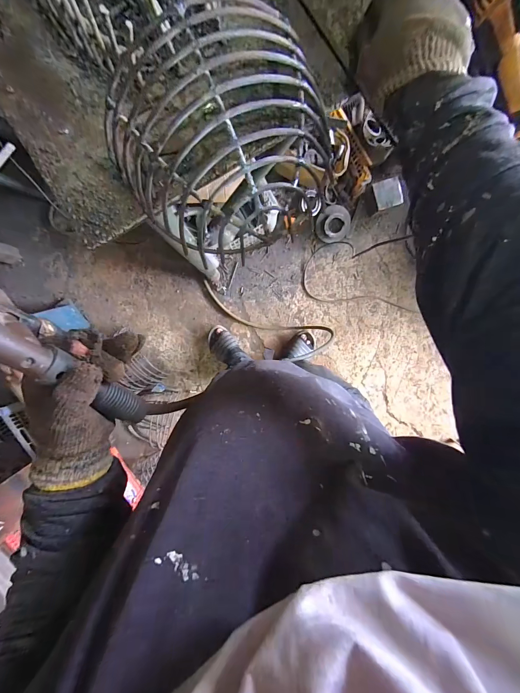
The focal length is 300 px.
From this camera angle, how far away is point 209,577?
0.181 meters

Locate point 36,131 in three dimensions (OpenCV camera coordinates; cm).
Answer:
(-25.9, -24.9, 35.0)

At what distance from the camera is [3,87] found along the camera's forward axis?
34.2cm

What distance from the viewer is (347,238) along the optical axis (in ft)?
3.933

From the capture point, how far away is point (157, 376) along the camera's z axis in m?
1.221

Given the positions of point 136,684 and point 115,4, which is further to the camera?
point 115,4

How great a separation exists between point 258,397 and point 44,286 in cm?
129.8

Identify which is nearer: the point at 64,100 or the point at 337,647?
the point at 337,647

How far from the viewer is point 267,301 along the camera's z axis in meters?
1.254

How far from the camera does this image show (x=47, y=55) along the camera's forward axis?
34.5 centimetres

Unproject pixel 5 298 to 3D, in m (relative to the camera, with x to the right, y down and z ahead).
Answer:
(-0.980, -0.187, 1.163)

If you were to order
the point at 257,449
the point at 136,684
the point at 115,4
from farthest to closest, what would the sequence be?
the point at 115,4
the point at 257,449
the point at 136,684

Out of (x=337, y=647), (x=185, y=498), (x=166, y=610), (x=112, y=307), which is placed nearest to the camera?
(x=337, y=647)

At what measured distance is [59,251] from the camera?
1220mm

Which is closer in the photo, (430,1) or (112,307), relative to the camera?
(430,1)

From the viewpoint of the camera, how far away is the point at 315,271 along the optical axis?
124.3cm

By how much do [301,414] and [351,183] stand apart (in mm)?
1110

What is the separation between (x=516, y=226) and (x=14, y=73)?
529 millimetres

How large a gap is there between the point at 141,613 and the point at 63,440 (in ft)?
0.520

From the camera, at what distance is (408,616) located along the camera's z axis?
0.118m

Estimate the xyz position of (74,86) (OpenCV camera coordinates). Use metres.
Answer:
(-0.214, -0.301, 0.349)

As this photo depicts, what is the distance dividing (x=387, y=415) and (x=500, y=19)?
4.036ft

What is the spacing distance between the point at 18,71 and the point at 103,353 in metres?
0.347
